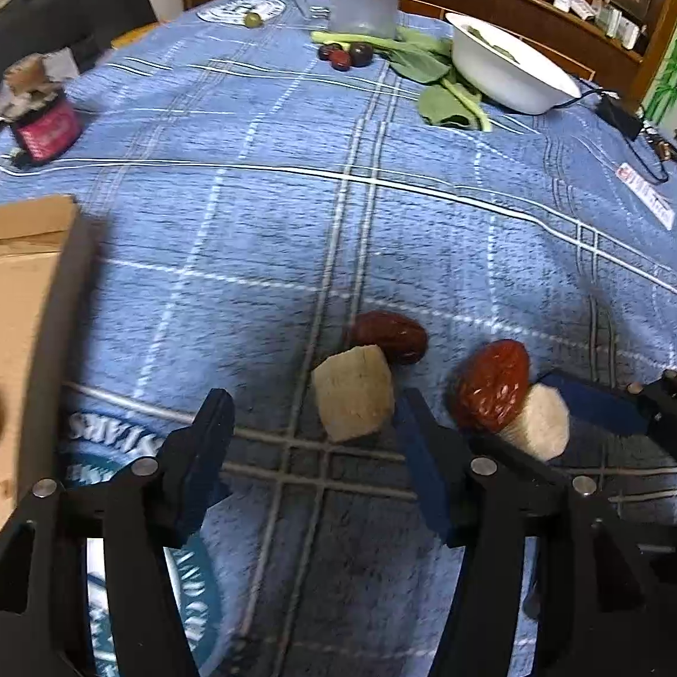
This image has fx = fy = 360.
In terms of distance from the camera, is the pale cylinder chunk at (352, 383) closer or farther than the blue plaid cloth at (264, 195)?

Closer.

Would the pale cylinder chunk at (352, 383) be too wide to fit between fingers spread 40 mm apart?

No.

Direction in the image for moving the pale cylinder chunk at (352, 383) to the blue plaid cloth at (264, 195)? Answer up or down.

Up.

